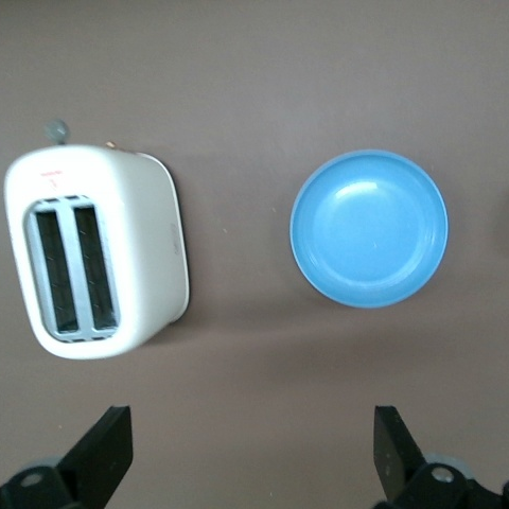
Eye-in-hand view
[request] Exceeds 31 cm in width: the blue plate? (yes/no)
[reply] no
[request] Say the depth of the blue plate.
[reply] approx. 53.8 cm
